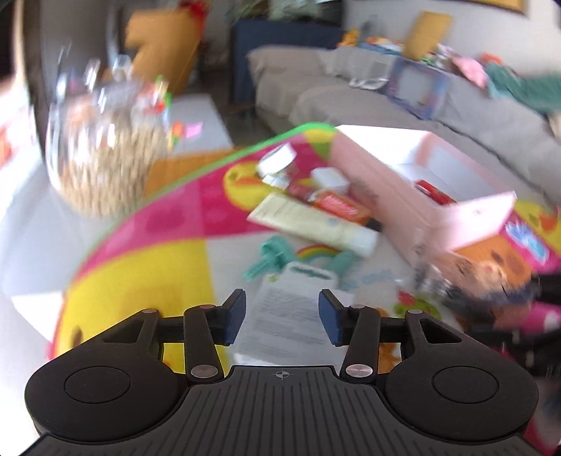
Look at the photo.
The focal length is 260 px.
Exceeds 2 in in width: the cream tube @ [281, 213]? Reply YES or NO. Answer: NO
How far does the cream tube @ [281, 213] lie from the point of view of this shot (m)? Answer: Close to 0.27 m.
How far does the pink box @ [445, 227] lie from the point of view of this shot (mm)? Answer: 213 mm, roughly.
